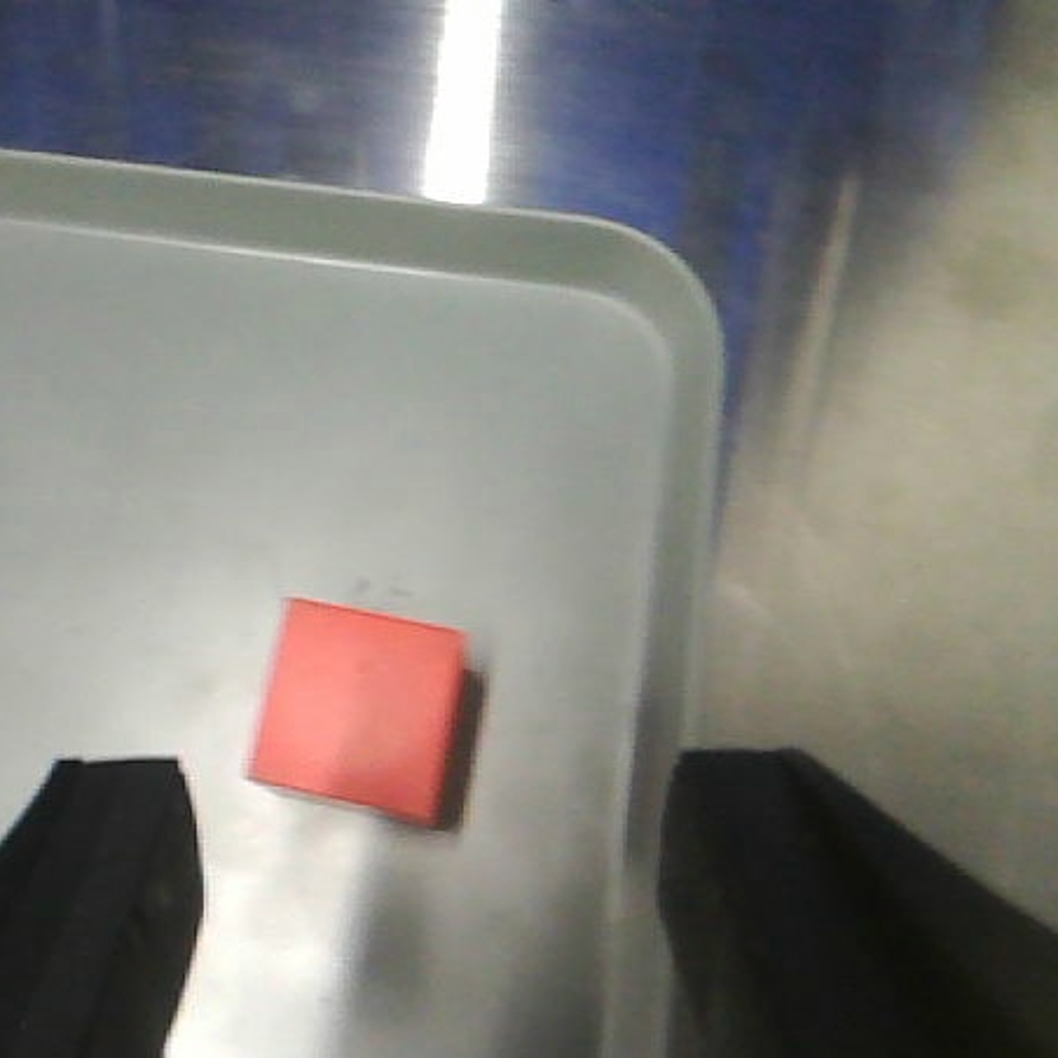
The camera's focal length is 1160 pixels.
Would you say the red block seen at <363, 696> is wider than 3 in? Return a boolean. false
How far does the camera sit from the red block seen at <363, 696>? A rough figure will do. About 8 in.
